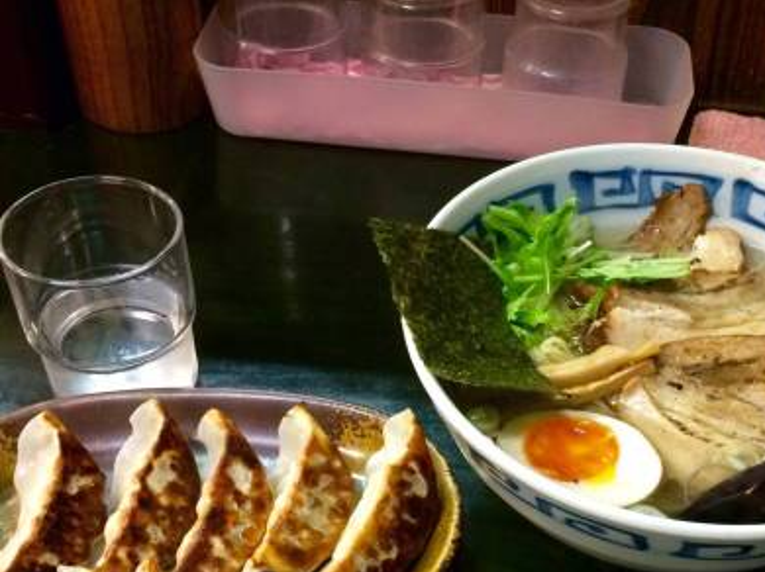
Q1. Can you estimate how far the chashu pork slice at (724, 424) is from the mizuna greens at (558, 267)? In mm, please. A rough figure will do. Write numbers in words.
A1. one hundred four millimetres

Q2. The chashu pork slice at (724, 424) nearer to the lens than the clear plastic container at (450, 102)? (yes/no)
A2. yes

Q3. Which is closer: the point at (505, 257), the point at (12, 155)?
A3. the point at (505, 257)

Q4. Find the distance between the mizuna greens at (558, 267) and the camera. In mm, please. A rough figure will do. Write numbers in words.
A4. seven hundred two millimetres

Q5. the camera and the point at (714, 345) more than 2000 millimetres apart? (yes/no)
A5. no

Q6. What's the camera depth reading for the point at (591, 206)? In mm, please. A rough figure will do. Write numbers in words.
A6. seven hundred fifteen millimetres

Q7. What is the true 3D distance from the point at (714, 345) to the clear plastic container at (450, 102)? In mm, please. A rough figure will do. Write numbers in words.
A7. two hundred nine millimetres

